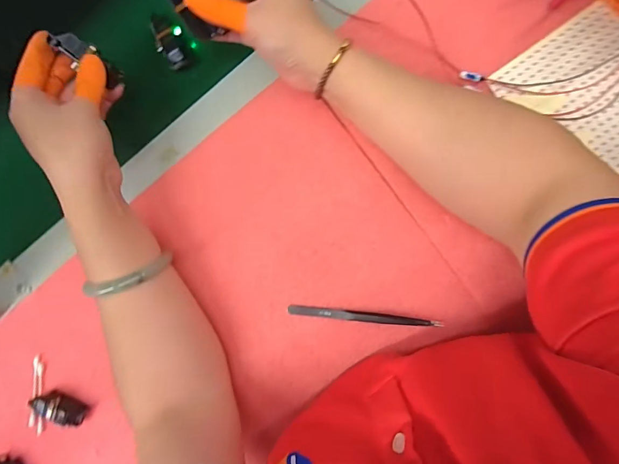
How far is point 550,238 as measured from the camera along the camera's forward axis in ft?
0.72

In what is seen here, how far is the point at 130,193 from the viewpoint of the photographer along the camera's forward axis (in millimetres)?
365

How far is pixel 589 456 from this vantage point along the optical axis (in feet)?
0.48

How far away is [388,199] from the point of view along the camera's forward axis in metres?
0.32

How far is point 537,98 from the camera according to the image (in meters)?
0.29

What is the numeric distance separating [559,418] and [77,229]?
33.4cm

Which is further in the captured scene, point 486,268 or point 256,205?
point 256,205

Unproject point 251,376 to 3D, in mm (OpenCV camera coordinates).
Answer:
(-54, 136, 354)

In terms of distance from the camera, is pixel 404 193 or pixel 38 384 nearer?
pixel 404 193

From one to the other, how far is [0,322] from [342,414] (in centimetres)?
36.1

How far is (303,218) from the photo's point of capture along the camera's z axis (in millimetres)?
338

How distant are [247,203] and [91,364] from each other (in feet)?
0.77

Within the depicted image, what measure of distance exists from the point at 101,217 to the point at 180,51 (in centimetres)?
16.8

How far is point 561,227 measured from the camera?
21.7 centimetres

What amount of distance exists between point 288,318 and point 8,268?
0.30 metres

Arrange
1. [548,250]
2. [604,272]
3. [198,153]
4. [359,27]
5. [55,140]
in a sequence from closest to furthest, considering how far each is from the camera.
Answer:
[604,272]
[548,250]
[55,140]
[359,27]
[198,153]

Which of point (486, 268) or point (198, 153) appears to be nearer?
point (486, 268)

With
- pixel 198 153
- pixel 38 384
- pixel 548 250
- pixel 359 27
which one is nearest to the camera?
pixel 548 250

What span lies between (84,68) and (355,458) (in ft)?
1.15

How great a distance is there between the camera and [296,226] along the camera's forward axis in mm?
339

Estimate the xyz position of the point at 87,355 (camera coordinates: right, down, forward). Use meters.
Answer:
(-0.225, 0.126, 0.393)

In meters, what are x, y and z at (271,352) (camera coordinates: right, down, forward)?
(-0.034, 0.114, 0.352)

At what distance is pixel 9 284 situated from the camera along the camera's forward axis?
403 mm
